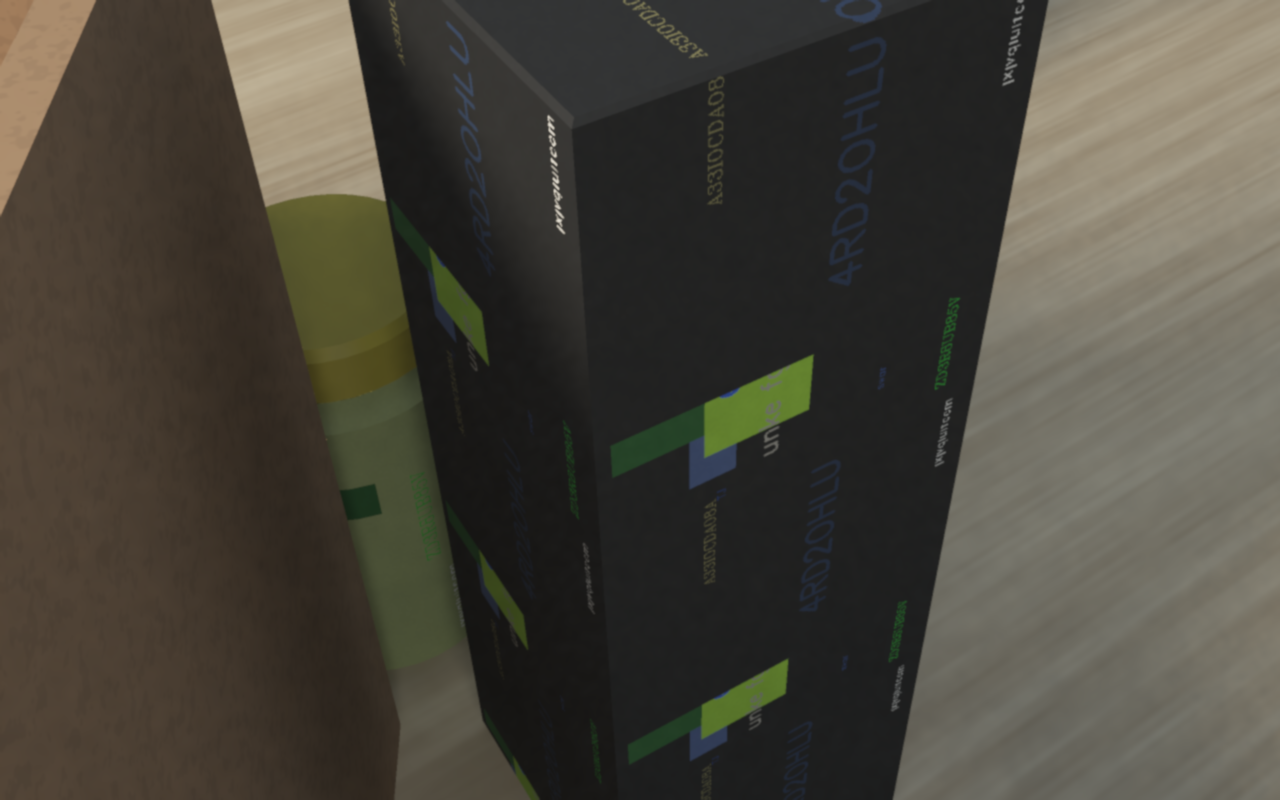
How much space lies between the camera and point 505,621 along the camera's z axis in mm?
283

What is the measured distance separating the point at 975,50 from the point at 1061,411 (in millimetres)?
253

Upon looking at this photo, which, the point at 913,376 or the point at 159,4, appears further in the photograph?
the point at 913,376

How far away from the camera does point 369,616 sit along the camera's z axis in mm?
315

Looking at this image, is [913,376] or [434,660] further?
[434,660]

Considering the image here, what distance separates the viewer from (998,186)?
205 millimetres

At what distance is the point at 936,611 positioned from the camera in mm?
370

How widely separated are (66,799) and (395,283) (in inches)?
6.56

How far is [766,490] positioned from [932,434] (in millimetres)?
34

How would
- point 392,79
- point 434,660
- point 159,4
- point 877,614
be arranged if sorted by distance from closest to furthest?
point 159,4 → point 392,79 → point 877,614 → point 434,660

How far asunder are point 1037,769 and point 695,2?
0.751ft

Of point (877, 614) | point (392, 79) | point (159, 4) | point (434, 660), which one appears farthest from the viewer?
point (434, 660)

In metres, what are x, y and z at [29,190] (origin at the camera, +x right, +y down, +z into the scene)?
(-0.060, -0.021, 0.142)

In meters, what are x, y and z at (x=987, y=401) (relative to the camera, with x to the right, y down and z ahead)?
(0.102, 0.000, 0.423)

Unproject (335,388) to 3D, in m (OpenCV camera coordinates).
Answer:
(-0.061, -0.002, 0.289)

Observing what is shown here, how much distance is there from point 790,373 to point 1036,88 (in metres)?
0.374

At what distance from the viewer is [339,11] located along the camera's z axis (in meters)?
0.592

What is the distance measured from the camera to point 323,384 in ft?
0.945

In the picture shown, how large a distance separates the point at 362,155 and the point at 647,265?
36.5cm

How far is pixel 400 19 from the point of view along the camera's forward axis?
19.4cm

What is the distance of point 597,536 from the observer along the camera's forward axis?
0.207 meters

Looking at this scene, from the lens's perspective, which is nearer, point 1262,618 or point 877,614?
point 877,614

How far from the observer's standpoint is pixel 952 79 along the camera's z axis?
7.28 inches
